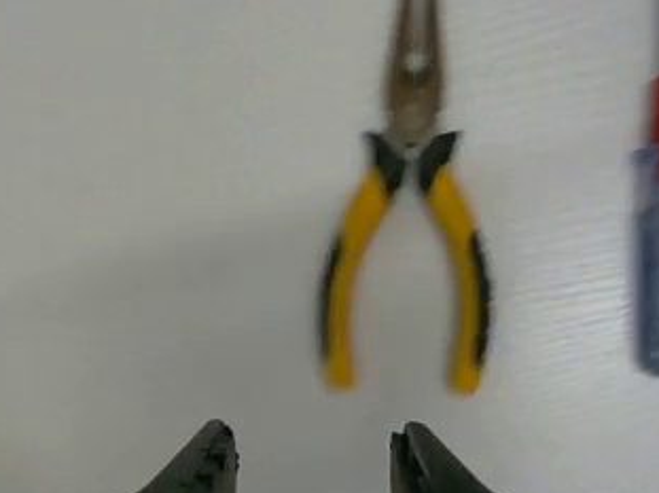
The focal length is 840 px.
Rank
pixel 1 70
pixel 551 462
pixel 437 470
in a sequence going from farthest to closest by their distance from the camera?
pixel 1 70 > pixel 551 462 > pixel 437 470

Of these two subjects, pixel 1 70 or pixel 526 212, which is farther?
pixel 1 70

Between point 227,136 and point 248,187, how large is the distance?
0.071 feet

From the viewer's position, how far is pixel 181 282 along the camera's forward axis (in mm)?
327

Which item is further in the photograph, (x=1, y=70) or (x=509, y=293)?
(x=1, y=70)

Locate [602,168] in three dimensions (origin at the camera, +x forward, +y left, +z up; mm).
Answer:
(310, -100, 29)

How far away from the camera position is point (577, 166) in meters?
0.31

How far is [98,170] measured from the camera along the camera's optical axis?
1.096ft

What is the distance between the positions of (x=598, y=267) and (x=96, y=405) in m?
0.20

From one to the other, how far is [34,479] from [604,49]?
0.911ft

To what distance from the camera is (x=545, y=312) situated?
30.9cm

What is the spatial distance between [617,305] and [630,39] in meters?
0.10

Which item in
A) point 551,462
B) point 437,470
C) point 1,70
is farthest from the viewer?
point 1,70

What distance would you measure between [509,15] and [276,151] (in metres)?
0.10

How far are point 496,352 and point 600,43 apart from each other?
4.73 inches

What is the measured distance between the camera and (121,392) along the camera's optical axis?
0.33 meters

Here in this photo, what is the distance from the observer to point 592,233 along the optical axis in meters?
0.31

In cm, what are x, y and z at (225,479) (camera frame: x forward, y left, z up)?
(14.1, 1.8, -4.0)

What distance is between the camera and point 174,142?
33.0 cm

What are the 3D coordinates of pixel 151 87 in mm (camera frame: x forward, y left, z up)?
(333, 70, 62)

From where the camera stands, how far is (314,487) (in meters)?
0.32

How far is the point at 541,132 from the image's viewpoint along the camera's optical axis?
31.3 cm
